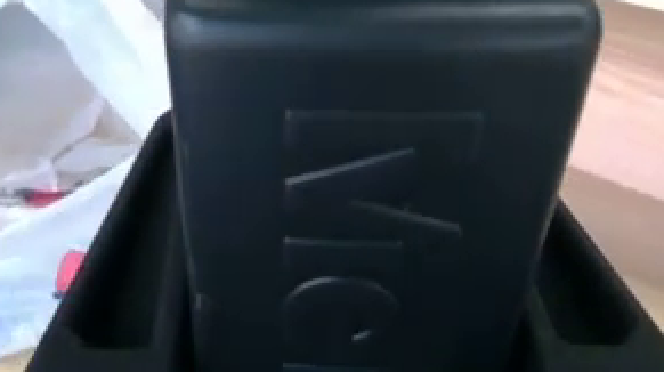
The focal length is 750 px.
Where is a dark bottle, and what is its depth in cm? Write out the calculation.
Position in the image: (379, 3)
Opposite edges: (176, 135), (571, 135)
Size in the image = 571 − 176 = 395 px
Physical size ≈ 3.2 cm
Distance from the camera = focal length × physical size / size in the image = 750 × 3.2 / 395 = 6.1 cm
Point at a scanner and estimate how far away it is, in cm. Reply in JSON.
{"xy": [350, 275], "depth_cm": 7.0}
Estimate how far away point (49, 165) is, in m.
0.49
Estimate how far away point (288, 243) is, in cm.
6.8
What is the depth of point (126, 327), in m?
0.08
